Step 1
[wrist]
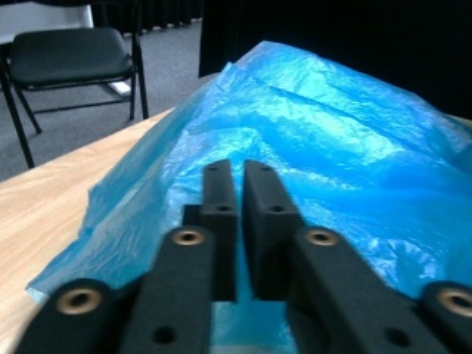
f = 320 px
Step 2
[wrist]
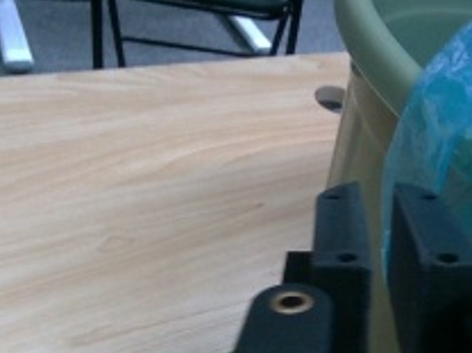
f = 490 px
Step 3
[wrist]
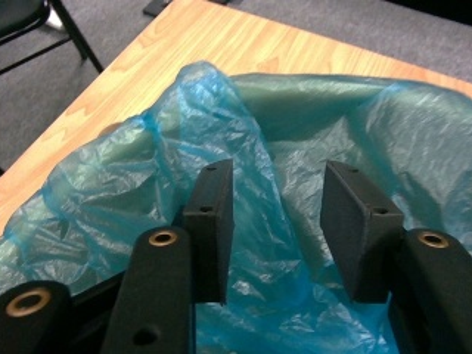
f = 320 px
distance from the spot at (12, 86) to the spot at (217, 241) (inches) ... 59.6
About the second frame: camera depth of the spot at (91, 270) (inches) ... 11.8
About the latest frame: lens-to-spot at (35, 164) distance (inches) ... 13.9
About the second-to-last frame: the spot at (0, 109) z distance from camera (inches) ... 15.7
